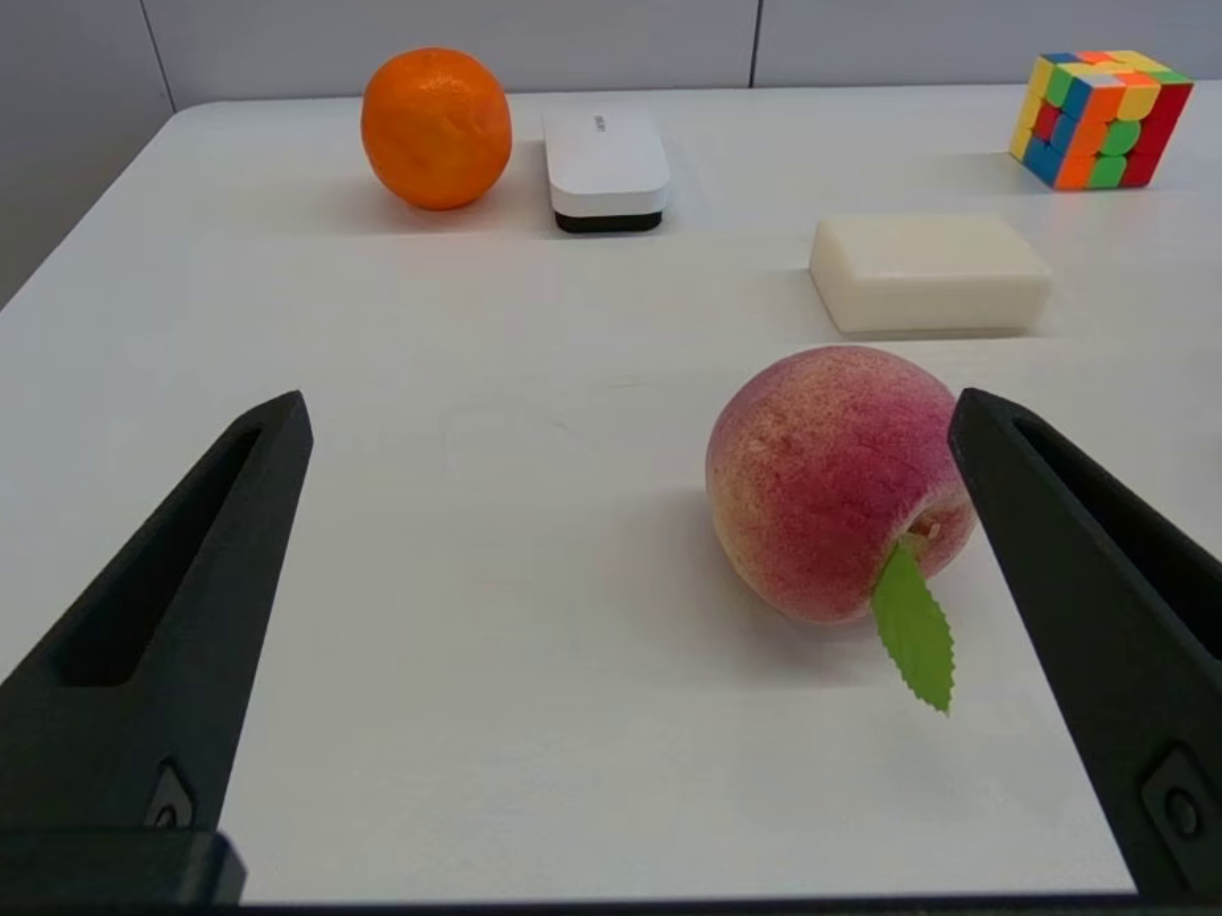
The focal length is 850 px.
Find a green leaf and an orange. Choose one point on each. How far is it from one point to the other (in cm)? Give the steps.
Green leaf: at (913, 627), depth ≈ 19.7 cm
Orange: at (433, 112), depth ≈ 40.6 cm
Difference across the image ≈ 25.0 cm
Depth difference = 40.6 - 19.7 = 20.9 cm
Straight-line distance = √(difference across the image² + depth difference²) = √(25.0² + 20.9²) = 32.6 cm
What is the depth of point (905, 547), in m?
0.206
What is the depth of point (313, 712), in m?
0.227
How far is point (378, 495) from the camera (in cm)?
28.9
